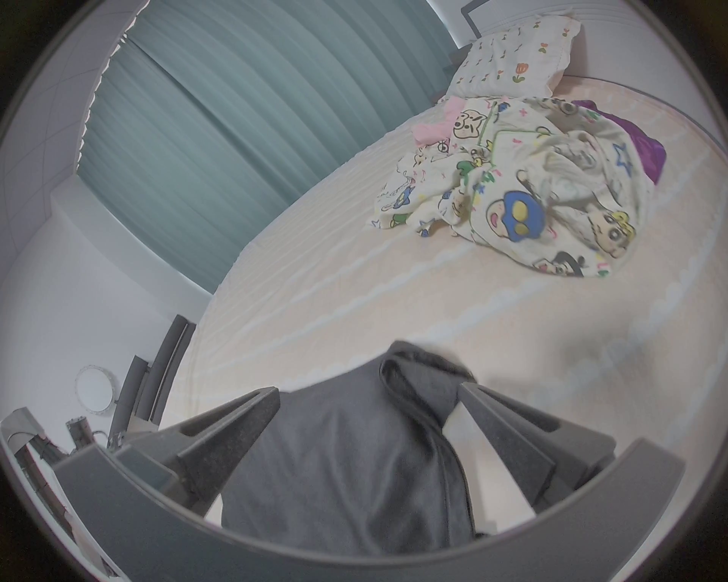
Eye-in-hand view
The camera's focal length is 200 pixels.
(1) Camera distance of the spot at pixel (399,431)?
Solution: approximately 11.8 cm
(2) Camera distance of the spot at pixel (522,379)?
Solution: approximately 10.3 cm
(3) Camera distance of the spot at pixel (426,459)?
Solution: approximately 9.8 cm
(4) Camera distance of the spot at pixel (227,315)?
Solution: approximately 59.5 cm
